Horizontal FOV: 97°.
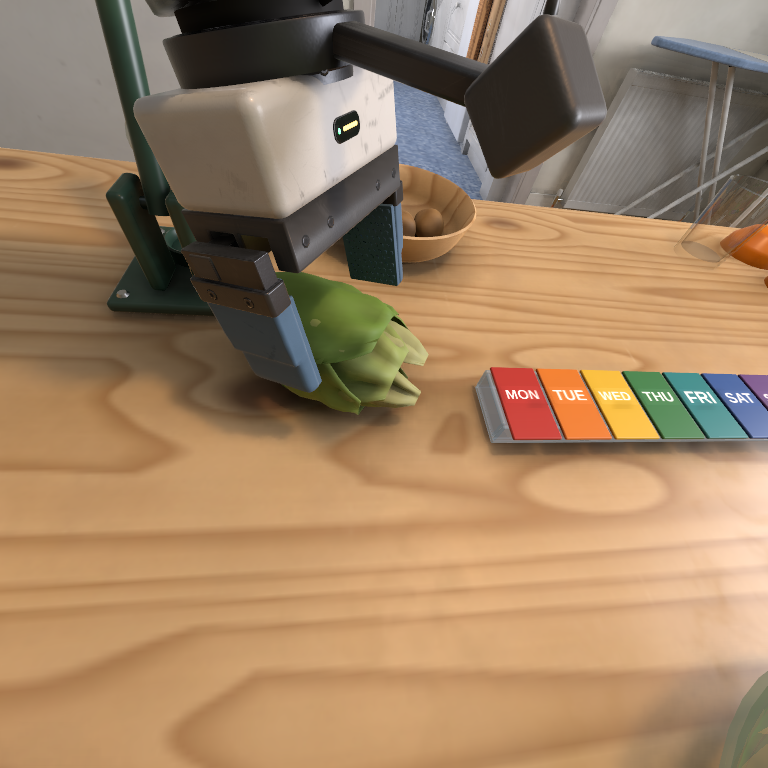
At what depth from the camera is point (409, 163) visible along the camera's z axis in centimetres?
237.0

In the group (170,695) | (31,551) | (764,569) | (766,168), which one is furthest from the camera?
(766,168)

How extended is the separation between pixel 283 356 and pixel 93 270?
0.245m

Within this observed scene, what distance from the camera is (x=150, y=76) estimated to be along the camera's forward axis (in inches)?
40.31

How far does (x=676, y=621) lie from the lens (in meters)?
0.182

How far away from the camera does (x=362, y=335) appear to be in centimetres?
19.1

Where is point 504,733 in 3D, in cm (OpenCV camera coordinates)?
(5.2, 15.2, 14.7)

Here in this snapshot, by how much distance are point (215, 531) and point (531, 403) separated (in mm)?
203

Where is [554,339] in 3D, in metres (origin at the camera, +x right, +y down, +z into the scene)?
(0.154, -0.040, 0.305)

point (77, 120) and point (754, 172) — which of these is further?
point (754, 172)

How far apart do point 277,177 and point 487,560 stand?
0.667 feet

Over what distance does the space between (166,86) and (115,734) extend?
1507mm

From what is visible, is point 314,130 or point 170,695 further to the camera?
point 170,695

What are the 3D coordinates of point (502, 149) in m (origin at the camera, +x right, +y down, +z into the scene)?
(0.031, -0.061, 0.088)

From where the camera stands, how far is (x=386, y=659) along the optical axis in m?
0.156

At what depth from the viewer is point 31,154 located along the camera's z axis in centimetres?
36.9

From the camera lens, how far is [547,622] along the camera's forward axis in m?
0.174

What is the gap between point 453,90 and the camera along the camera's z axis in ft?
0.302

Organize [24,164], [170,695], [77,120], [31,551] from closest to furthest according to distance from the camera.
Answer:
[170,695] → [31,551] → [24,164] → [77,120]

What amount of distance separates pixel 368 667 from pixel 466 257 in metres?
0.353

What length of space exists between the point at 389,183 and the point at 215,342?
0.546 feet

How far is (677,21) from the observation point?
4.784 feet

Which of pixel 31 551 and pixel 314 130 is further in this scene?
pixel 31 551
